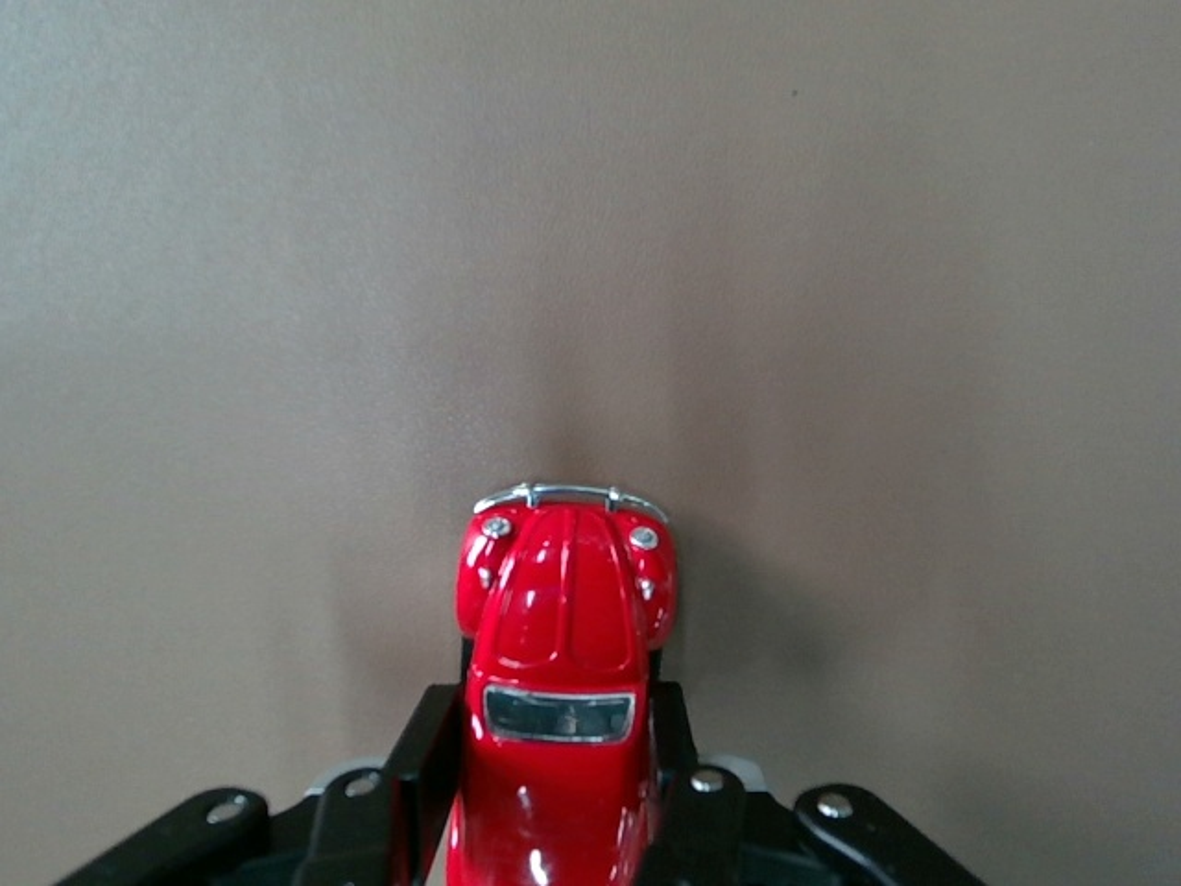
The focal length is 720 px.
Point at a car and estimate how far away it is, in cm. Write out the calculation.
Location: (567, 567)
Edges: (466, 683), (649, 689)
Size in the image = sqrt((649 - 466)^2 + (689 - 683)^2) = 183 px
Actual size ≈ 3.5 cm
Distance = focal length * actual size / size in the image = 720 * 3.5 / 183 = 13.8 cm
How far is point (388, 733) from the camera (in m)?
0.166
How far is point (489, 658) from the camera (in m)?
0.134
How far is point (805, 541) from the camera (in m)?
0.163
